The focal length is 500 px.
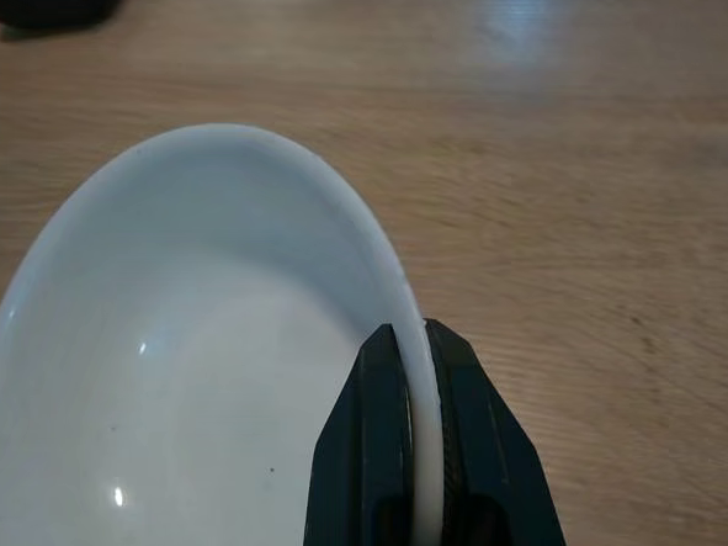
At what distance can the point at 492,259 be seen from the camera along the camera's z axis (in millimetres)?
224

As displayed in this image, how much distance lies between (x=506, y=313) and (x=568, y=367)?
31 millimetres

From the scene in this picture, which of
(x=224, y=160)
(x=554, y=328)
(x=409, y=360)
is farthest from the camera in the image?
(x=554, y=328)

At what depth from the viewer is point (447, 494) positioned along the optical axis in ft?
0.228

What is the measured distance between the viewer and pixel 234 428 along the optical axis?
0.135 metres

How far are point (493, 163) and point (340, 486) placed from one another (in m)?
0.221

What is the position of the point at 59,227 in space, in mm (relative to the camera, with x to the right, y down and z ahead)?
(-83, -12, 134)

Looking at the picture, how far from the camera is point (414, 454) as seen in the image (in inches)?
2.88

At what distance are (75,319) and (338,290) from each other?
0.078m

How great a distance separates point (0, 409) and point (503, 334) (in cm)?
17.0

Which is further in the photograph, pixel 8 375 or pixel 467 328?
pixel 467 328

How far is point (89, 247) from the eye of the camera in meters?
0.137

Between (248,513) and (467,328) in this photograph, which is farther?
(467,328)

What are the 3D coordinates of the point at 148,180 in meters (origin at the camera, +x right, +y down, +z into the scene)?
(-0.056, -0.024, 0.128)

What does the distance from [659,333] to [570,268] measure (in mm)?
42

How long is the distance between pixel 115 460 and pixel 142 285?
0.050 metres

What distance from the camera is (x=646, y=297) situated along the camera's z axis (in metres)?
0.205

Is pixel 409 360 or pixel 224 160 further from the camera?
pixel 224 160

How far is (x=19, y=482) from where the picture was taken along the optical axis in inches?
5.05

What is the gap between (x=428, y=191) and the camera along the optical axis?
0.251 metres

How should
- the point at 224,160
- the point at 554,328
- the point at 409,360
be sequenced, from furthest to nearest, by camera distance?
the point at 554,328 → the point at 224,160 → the point at 409,360

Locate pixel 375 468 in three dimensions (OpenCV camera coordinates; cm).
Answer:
(0.1, 2.6, 6.6)

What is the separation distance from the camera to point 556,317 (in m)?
0.204
